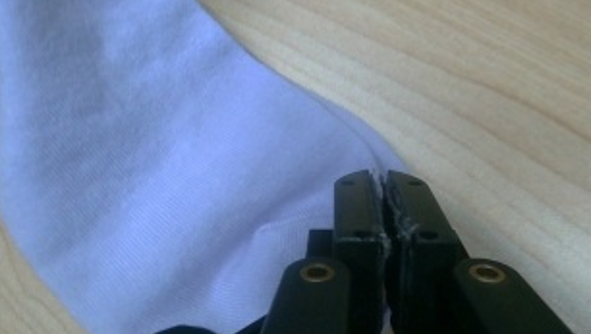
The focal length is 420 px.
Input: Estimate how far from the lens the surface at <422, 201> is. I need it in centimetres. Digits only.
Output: 8.5
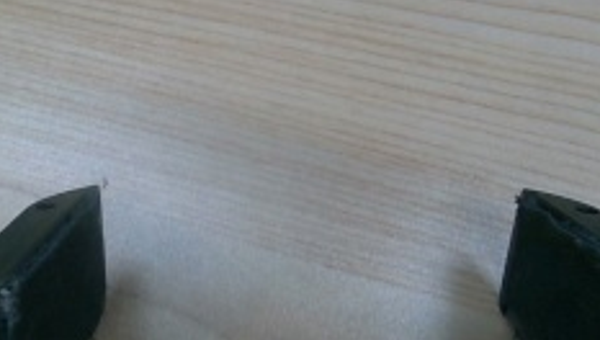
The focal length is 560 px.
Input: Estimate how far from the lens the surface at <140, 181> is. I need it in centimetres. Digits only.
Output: 11.3
